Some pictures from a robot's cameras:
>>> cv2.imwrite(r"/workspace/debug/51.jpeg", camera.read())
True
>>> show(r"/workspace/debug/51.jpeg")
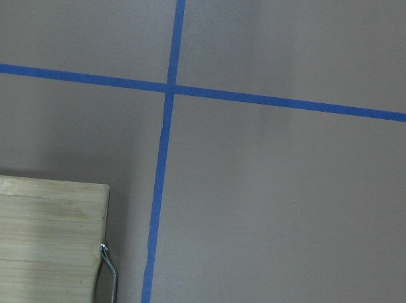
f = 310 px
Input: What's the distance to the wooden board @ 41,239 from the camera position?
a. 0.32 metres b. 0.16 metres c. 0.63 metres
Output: a.
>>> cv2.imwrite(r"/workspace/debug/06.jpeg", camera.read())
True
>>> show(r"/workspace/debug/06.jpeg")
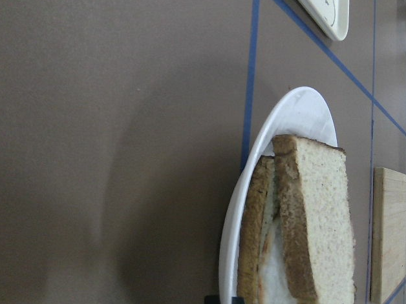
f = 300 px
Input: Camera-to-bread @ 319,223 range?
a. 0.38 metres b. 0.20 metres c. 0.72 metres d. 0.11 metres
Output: b.
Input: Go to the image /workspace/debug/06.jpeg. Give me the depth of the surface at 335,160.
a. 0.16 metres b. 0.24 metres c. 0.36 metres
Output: b.
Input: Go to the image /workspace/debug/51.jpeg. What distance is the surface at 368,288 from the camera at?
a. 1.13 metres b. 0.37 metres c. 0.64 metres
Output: b.
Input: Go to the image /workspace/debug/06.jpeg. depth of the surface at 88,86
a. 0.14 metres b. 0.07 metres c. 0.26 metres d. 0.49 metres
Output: a.
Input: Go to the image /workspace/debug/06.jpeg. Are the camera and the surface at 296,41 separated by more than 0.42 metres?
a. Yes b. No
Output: b.
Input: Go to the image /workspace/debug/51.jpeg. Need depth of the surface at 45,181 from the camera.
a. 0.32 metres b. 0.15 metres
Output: a.
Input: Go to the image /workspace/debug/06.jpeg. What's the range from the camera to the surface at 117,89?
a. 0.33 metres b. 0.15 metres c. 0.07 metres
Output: b.
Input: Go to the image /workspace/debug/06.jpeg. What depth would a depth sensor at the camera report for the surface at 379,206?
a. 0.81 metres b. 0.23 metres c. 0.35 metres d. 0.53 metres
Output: d.
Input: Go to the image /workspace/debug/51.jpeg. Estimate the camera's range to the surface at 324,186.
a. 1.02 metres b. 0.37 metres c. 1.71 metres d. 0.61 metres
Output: b.
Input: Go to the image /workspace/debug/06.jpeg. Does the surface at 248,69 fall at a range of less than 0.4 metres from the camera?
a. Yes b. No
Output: a.
